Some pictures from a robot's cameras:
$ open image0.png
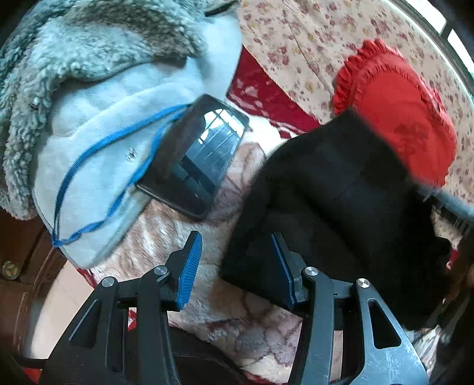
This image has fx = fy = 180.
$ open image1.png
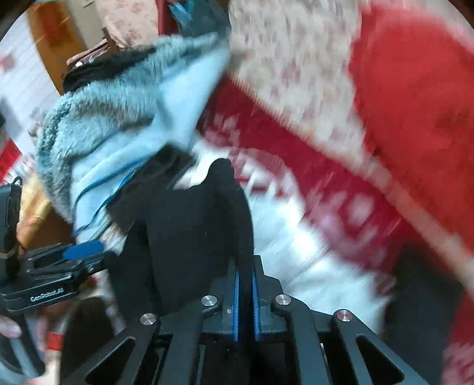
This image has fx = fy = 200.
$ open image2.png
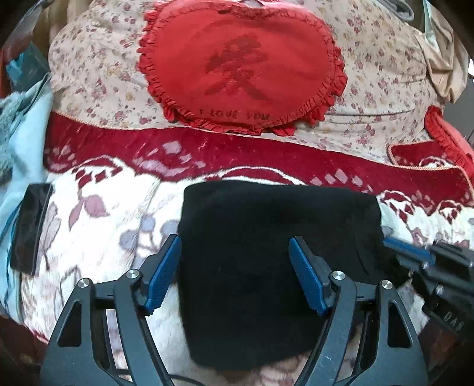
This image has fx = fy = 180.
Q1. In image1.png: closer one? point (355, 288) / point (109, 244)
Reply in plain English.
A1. Of the two, point (355, 288) and point (109, 244), the one nearest the camera is point (355, 288).

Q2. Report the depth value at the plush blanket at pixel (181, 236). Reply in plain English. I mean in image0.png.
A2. The camera is separated from the plush blanket at pixel (181, 236) by 6.0 inches.

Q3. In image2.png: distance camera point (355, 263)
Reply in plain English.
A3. The z-distance from the camera to point (355, 263) is 5.0 inches.

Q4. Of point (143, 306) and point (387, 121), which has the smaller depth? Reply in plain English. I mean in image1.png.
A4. Measured from the camera, the closer of point (143, 306) and point (387, 121) is point (143, 306).

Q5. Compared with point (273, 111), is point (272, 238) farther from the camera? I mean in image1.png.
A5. no

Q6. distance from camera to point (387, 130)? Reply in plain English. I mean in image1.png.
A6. The range from the camera to point (387, 130) is 7.8 inches.

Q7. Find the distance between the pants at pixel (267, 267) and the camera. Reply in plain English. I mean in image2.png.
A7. Along the camera's viewing axis, the pants at pixel (267, 267) is 5.0 inches out.

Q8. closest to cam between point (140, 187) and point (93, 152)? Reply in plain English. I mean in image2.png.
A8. Between point (93, 152) and point (140, 187), the nearer to the camera turns out to be point (140, 187).

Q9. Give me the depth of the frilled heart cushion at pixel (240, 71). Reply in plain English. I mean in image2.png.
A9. The estimated depth of the frilled heart cushion at pixel (240, 71) from the camera is 10.3 inches.

